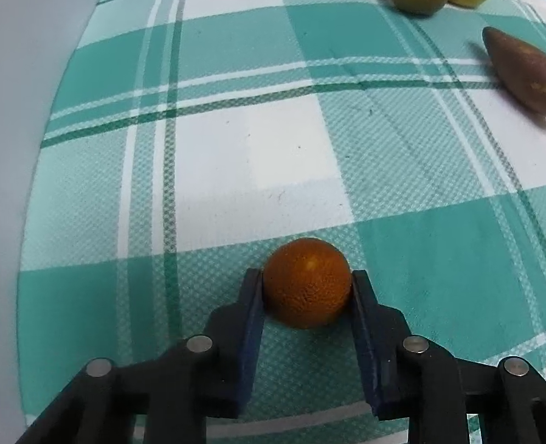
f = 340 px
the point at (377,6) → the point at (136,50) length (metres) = 0.18
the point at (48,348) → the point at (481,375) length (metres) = 0.16
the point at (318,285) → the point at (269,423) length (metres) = 0.06
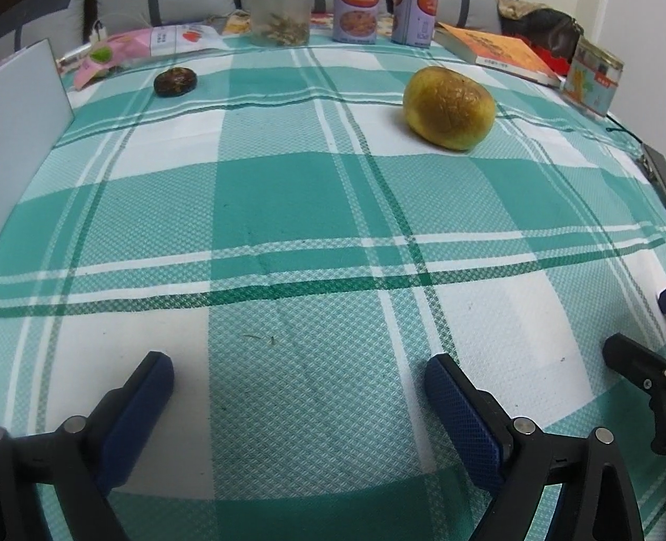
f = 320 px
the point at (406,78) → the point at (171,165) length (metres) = 0.26
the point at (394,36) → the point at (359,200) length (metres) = 0.41
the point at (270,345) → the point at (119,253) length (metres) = 0.09
